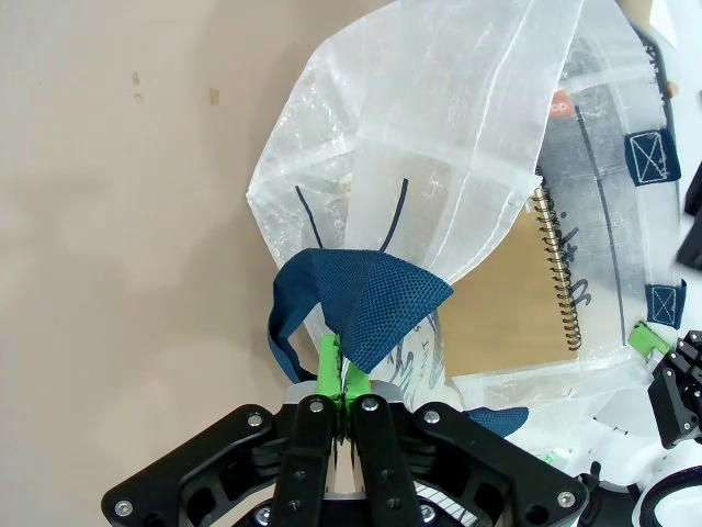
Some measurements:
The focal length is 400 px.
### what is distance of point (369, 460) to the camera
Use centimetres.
9 centimetres

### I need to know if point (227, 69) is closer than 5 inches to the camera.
no

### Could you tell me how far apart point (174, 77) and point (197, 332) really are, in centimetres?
18 centimetres

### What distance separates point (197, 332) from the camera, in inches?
11 inches

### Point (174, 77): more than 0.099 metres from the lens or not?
yes

